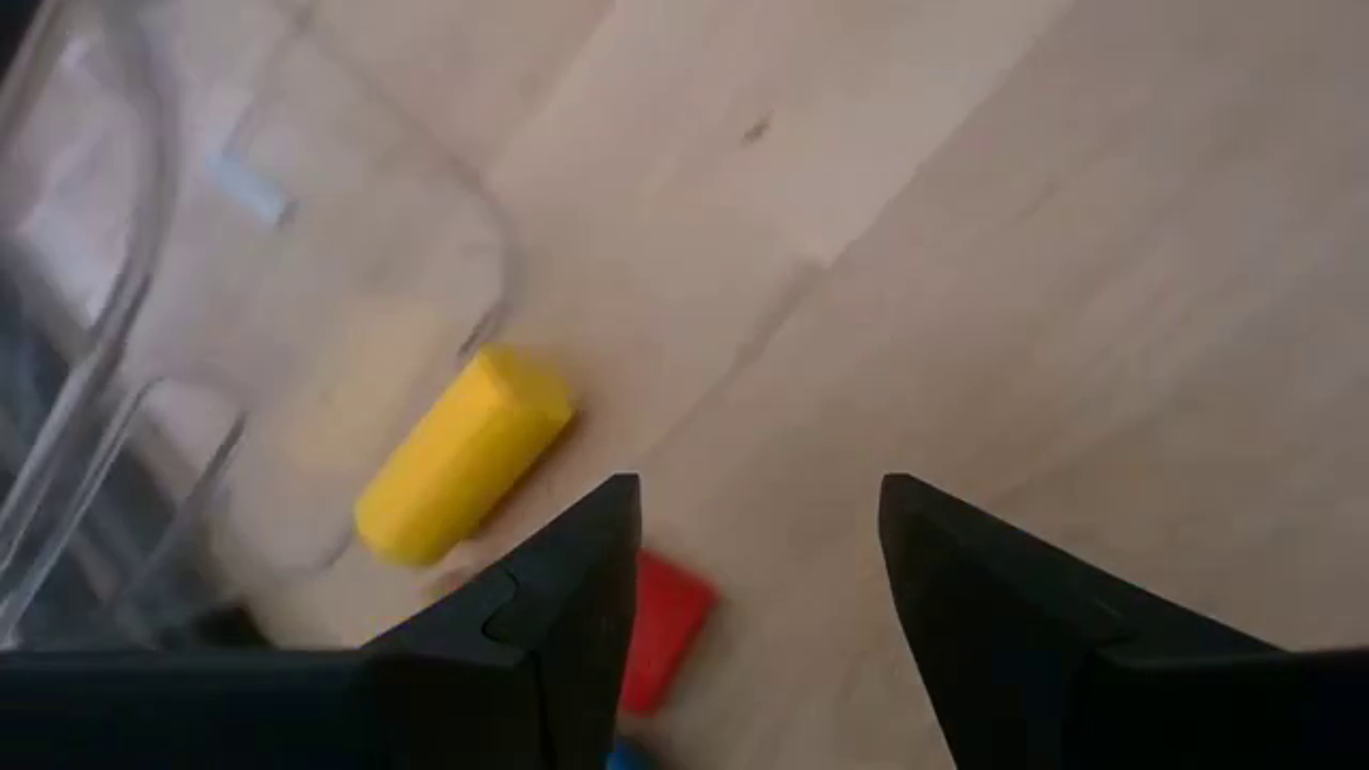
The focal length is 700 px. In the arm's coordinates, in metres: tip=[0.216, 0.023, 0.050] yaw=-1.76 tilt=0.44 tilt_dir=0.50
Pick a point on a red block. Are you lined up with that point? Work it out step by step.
Red block: pixel (677, 597)
Going straight down, the gripper lands at: (805, 466)
Gap right in the picture ~ -0.031 m
Gap up in the picture ~ -0.032 m
Picture right, in the arm's axes = (cos(yaw), sin(yaw)) = (cos(-1.76), sin(-1.76)) = (-0.188, -0.982)
Picture up, in the arm's axes = (-sin(yaw), cos(yaw)) = (0.982, -0.188)
Move = gap right * picture right + gap up * picture up = -0.031 * (-0.188, -0.982) + (-0.032) * (0.982, -0.188) = (-0.026, 0.036) m
Goal = tip + move = (0.216, 0.023) + (-0.026, 0.036) = (0.190, 0.059) m
Distance to move = sqrt((-0.026)**2 + 0.036**2) = 0.044 m
Lined up (within 0.02 m)? 0.044 >= 0.02, so no
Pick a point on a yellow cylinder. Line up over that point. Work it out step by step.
Yellow cylinder: pixel (501, 413)
Going straight down, the gripper lands at: (805, 466)
Gap right in the picture ~ -0.070 m
Gap up in the picture ~ 0.014 m
Picture right, in the arm's axes = (cos(yaw), sin(yaw)) = (cos(-1.76), sin(-1.76)) = (-0.188, -0.982)
Picture up, in the arm's axes = (-sin(yaw), cos(yaw)) = (0.982, -0.188)
Move = gap right * picture right + gap up * picture up = -0.070 * (-0.188, -0.982) + 0.014 * (0.982, -0.188) = (0.027, 0.066) m
Goal = tip + move = (0.216, 0.023) + (0.027, 0.066) = (0.243, 0.089) m
Distance to move = sqrt(0.027**2 + 0.066**2) = 0.071 m
Lined up to begin with (within 0.02 m)? 0.071 >= 0.02, so no
